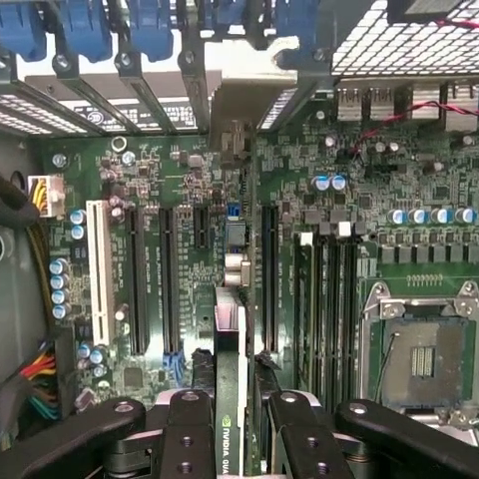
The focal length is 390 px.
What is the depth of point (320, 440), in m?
0.08
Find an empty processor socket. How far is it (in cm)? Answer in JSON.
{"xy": [418, 359], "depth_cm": 24.5}
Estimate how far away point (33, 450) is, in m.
0.08
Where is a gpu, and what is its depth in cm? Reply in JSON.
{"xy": [229, 348], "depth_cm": 12.9}
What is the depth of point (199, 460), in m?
0.08
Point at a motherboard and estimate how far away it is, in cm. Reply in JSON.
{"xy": [363, 199], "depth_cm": 23.5}
